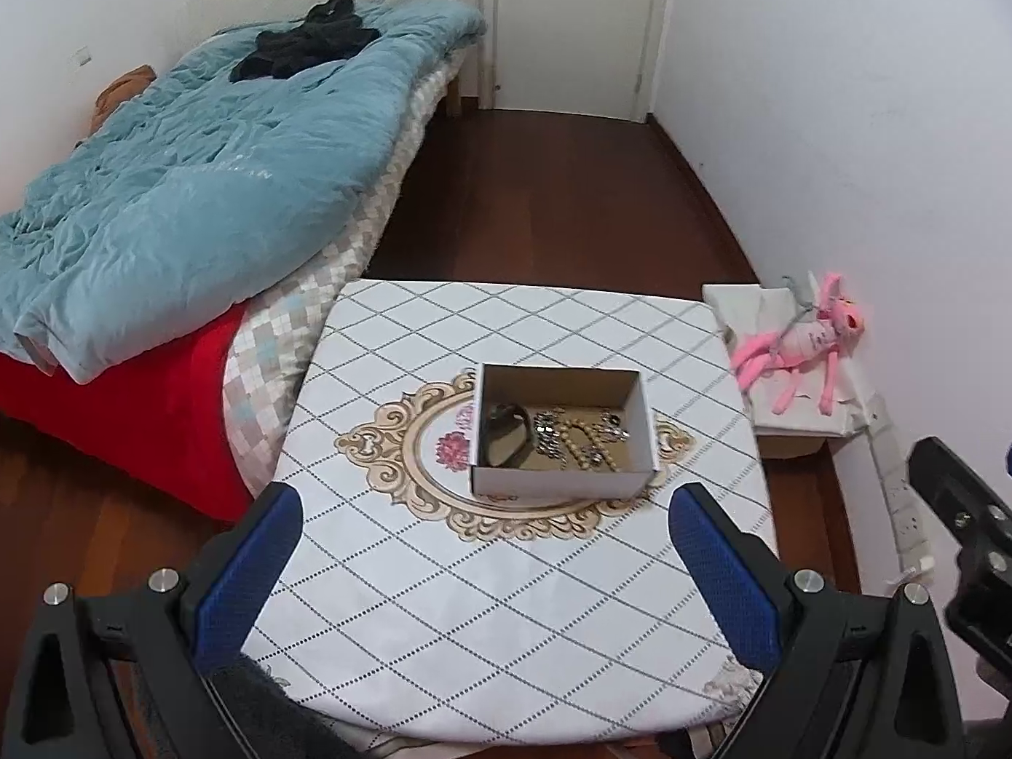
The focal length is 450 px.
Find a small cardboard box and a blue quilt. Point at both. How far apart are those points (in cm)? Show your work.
Small cardboard box: at (586, 391), depth ≈ 49.2 cm
Blue quilt: at (210, 184), depth ≈ 52.1 cm
Offset in the image plane ≈ 58.3 cm
Depth offset = 52.1 − 49.2 = 2.9 cm
Straight-line distance = √(offset in the image plane² + depth offset²) = √(58.3² + 2.9²) = 58.4 cm
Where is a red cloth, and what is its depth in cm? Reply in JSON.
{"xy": [149, 414], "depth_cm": 50.5}
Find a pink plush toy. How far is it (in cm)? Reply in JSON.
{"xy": [820, 338], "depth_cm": 79.8}
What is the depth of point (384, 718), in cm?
29.8
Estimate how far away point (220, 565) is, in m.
0.071
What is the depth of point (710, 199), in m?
1.539
